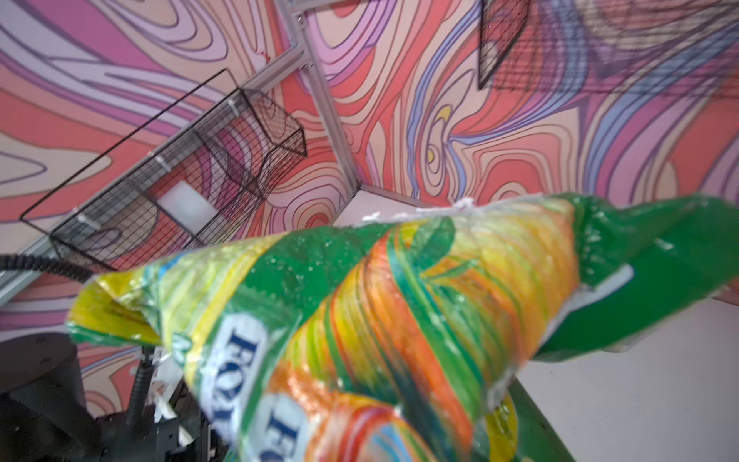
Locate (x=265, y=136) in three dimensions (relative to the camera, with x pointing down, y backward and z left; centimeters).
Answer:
(-19.3, -57.2, 19.5)

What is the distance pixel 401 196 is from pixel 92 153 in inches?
25.28

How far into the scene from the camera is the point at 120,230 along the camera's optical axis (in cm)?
42.8

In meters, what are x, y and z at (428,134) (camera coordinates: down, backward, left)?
(-0.198, -0.571, -0.164)

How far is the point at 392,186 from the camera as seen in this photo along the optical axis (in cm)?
76.9

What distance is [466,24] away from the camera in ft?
1.298

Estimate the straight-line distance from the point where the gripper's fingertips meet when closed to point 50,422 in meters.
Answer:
0.233

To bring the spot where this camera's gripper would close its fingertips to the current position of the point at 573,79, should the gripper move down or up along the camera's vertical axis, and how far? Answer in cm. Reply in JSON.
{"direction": "up", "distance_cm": 24.9}

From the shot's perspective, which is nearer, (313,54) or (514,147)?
(514,147)

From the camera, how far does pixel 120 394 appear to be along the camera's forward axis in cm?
51.2

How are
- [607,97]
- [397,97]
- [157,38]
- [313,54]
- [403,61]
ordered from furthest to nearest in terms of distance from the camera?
1. [313,54]
2. [397,97]
3. [403,61]
4. [157,38]
5. [607,97]

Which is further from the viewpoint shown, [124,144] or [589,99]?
[124,144]

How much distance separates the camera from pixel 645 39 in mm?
303

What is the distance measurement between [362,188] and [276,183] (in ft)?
0.971

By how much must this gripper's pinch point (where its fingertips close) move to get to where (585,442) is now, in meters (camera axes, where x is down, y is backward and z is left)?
(0.220, -0.258, -0.316)

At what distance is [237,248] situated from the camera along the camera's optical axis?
0.223ft

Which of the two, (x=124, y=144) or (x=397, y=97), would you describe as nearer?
(x=124, y=144)

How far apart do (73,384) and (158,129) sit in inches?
14.98

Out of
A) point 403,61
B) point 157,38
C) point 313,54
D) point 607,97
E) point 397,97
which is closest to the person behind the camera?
point 607,97

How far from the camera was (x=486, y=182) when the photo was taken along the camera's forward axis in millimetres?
561

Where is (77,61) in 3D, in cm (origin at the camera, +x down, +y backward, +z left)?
(-21.5, -35.1, 37.5)

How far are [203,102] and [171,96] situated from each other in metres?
0.048

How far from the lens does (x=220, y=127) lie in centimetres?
48.8

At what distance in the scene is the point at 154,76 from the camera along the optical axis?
41.4cm

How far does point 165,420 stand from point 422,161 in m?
0.610

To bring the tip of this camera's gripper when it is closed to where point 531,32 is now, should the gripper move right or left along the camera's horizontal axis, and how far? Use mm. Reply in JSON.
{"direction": "right", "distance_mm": 247}

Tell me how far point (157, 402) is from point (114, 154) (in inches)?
14.67
